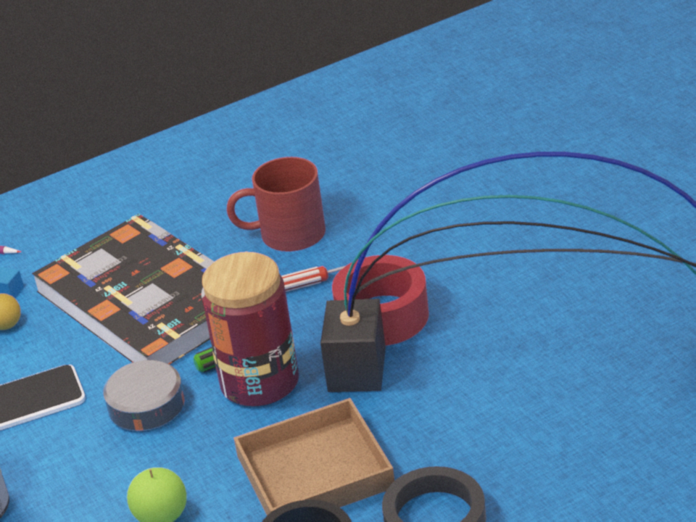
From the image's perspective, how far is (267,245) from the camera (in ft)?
6.79

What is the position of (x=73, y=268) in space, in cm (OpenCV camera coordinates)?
(-33.0, 0.9, 202.7)

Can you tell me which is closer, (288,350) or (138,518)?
(138,518)

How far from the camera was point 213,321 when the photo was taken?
1.77m

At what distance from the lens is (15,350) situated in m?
1.96

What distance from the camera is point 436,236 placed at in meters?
2.05

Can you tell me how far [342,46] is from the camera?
152.96 inches

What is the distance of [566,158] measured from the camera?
7.065ft

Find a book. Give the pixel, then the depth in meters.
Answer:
(133,291), 1.978 meters

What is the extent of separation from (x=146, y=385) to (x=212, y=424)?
0.08m

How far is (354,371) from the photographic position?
71.49 inches

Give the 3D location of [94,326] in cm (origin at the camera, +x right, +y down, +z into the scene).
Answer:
(-29.4, 7.6, 195.7)

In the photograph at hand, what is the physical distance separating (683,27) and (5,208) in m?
0.98

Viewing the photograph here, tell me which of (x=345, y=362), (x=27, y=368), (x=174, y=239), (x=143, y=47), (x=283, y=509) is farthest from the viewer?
(x=143, y=47)

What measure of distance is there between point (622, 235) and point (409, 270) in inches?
10.85

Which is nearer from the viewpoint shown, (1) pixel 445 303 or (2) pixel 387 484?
(2) pixel 387 484

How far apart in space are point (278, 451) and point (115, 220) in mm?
509

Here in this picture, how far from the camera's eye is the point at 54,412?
1.86 metres

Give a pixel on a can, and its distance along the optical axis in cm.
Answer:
(143, 395), 181.5 cm
